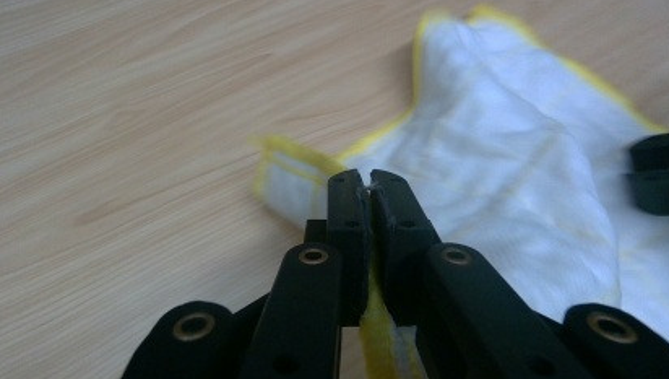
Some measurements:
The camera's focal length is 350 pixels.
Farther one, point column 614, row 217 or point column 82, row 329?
Point column 614, row 217.

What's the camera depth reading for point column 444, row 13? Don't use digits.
Two hundred fifty-one millimetres.

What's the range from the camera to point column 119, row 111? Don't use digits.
Two hundred eighteen millimetres.

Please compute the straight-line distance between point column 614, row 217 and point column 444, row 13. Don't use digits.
One hundred seventy millimetres.

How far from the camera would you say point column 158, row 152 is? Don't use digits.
Two hundred two millimetres.

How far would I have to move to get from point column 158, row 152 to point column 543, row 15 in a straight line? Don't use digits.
Two hundred eighty-six millimetres.

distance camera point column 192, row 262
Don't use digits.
One hundred sixty-nine millimetres.

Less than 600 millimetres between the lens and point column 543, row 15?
Yes.

